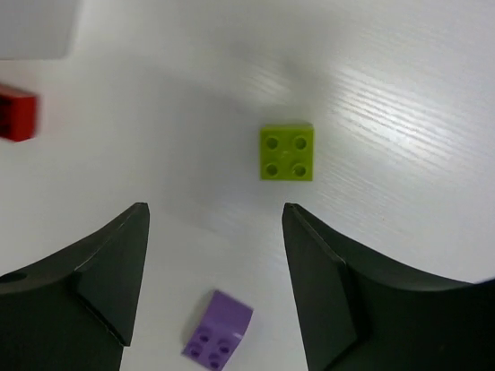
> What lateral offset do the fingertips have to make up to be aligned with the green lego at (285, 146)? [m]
0.040 metres right.
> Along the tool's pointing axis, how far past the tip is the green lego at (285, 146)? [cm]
Approx. 5.8 centimetres.
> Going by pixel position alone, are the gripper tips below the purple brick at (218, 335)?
No.
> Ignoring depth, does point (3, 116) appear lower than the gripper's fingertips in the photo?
No.
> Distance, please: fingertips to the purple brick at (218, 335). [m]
Approx. 0.139 metres.
